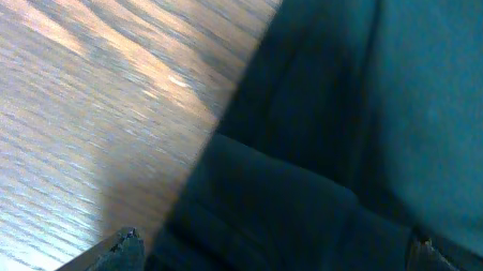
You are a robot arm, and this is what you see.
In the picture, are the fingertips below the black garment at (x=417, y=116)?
Yes.
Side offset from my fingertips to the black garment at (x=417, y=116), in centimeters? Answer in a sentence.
The off-center distance of the black garment at (x=417, y=116) from the gripper centerline is 7.6 cm to the right.
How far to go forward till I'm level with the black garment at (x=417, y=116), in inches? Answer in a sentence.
Moving straight along its axis, the tool tip reaches the level of the black garment at (x=417, y=116) after 3.5 in.
